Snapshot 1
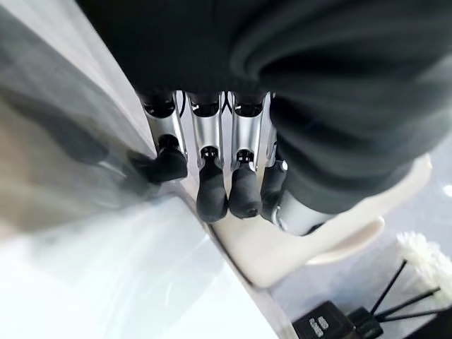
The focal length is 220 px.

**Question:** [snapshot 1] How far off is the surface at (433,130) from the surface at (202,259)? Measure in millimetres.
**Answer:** The real-world distance between the surface at (202,259) and the surface at (433,130) is approximately 107 mm.

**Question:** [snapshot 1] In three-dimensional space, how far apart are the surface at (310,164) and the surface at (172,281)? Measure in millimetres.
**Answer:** A string stretched from the surface at (310,164) to the surface at (172,281) would measure 69 mm.

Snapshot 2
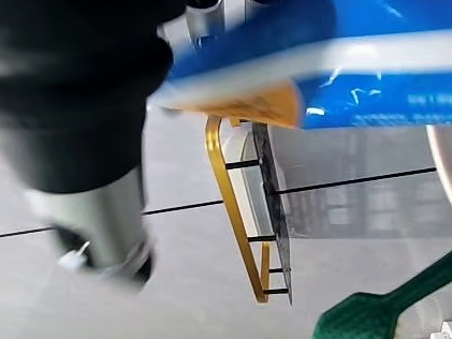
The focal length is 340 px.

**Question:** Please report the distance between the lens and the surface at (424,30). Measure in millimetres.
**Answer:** The camera sees the surface at (424,30) at a depth of 104 mm.

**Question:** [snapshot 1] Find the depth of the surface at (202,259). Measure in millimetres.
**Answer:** The depth at the surface at (202,259) is 119 mm.

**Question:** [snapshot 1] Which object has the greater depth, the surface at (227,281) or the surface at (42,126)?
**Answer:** In terms of distance to the camera, between the surface at (227,281) and the surface at (42,126) the larger belongs to the surface at (227,281).

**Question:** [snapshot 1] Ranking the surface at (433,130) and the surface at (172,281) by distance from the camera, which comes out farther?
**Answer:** Of the surface at (433,130) and the surface at (172,281), the more remote from the camera is the surface at (172,281).

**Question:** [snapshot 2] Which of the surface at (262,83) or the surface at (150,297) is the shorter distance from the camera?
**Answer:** Looking at the surface at (262,83) and the surface at (150,297), the camera sits closer to the surface at (262,83).

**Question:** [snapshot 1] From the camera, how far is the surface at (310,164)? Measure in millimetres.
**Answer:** The distance from the camera to the surface at (310,164) comes out to 68 mm.

